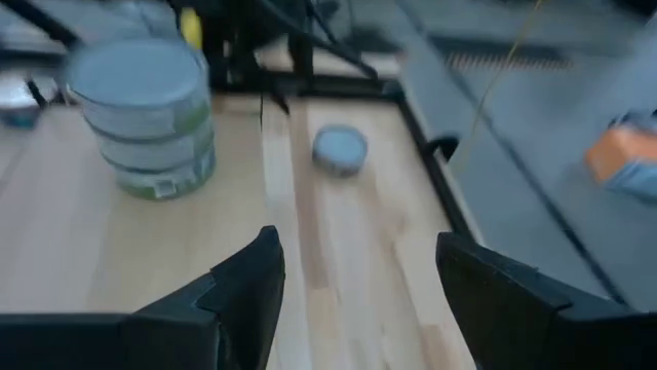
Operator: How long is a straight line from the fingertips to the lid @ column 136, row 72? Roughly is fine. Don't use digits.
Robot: Two hundred millimetres
